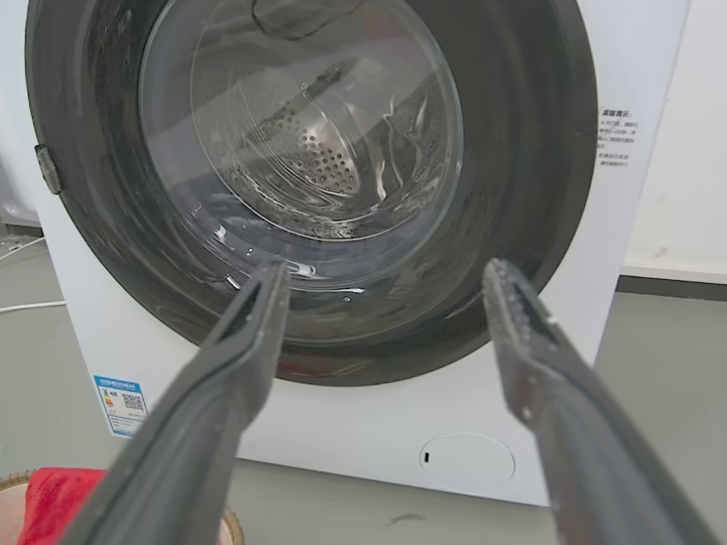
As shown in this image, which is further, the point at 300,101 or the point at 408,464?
the point at 408,464

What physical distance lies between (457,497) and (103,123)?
0.628 meters

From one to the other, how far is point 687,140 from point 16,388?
1308mm

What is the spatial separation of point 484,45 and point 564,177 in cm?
11.4

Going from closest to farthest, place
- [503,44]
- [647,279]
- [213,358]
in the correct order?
[213,358], [503,44], [647,279]

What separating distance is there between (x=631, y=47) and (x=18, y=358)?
1106 mm

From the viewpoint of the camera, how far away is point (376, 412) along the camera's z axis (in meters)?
0.612

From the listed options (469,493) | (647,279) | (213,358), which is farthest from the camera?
(647,279)

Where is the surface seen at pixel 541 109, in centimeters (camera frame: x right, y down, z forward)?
(12.9, -11.9, 35.2)

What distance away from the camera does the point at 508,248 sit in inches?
16.22

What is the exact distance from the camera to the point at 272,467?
736 mm

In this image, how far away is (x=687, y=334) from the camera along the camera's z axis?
3.258ft

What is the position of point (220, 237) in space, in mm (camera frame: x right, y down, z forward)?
(-150, -38, 523)

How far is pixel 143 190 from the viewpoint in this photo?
1.617 feet

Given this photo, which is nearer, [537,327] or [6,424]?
[537,327]

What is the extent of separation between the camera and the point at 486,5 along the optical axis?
0.331m

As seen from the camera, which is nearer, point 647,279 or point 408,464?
point 408,464

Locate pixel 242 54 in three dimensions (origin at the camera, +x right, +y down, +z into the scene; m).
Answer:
(-0.110, -0.197, 0.441)

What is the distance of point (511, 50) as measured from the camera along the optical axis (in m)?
0.341

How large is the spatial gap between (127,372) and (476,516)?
0.498m

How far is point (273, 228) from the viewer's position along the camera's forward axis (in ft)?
1.756

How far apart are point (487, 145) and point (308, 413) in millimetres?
410

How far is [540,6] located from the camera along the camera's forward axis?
0.315 metres
